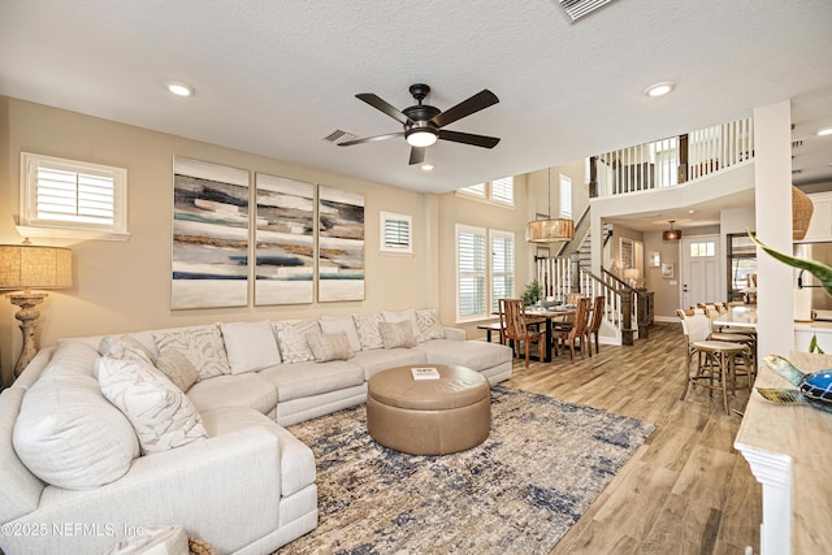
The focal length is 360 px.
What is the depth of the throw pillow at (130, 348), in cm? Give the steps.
Endpoints: (98, 346), (154, 356)
Actual span ≈ 39.2 cm
Span in the image = √((154 - 98)² + (356 - 346)²) = 57 px
Distance from the camera = focal length × actual span / span in the image = 360 × 39.2 / 57 = 247.6 cm
